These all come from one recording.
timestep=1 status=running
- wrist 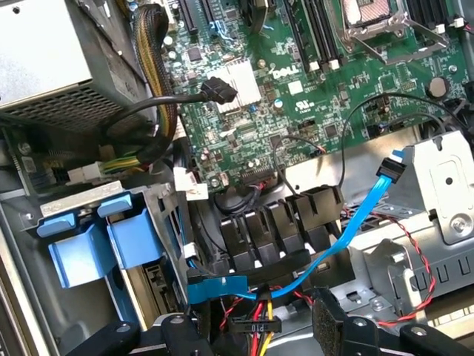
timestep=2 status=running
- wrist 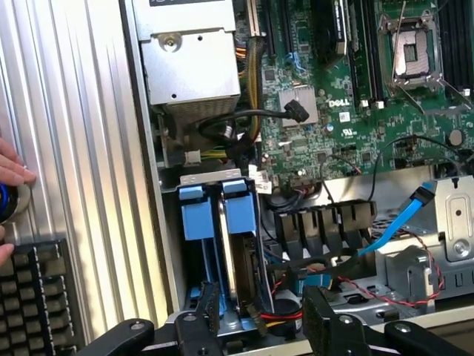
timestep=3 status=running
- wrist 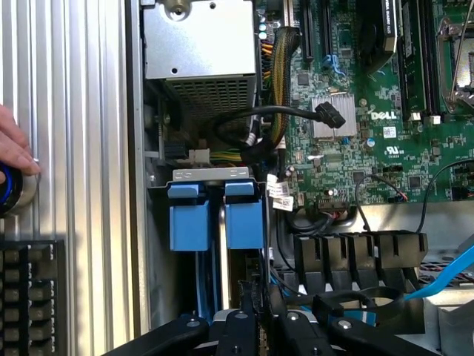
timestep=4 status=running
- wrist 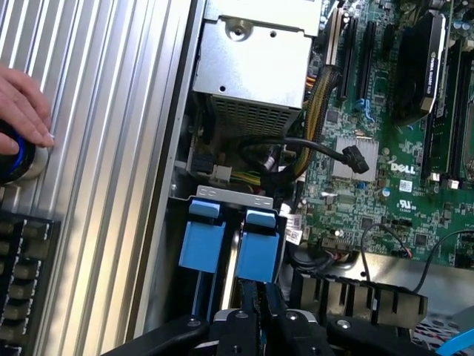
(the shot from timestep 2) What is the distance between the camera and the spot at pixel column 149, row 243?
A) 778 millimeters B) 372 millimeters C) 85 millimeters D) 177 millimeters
B) 372 millimeters
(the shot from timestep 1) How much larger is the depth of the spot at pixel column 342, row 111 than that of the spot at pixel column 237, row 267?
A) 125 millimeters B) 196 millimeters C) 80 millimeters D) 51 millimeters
C) 80 millimeters
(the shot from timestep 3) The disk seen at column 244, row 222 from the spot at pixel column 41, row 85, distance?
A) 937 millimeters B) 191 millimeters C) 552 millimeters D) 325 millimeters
D) 325 millimeters
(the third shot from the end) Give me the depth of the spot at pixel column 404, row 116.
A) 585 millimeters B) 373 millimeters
B) 373 millimeters
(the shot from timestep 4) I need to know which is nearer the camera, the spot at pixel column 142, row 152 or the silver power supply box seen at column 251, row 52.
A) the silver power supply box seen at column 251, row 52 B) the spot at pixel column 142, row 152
A) the silver power supply box seen at column 251, row 52
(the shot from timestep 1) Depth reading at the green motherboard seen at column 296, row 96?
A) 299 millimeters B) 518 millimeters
A) 299 millimeters
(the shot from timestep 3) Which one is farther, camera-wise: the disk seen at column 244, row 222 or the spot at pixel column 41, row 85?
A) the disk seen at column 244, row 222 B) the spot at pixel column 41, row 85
B) the spot at pixel column 41, row 85
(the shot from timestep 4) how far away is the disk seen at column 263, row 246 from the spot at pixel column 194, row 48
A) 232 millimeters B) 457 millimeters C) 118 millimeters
C) 118 millimeters
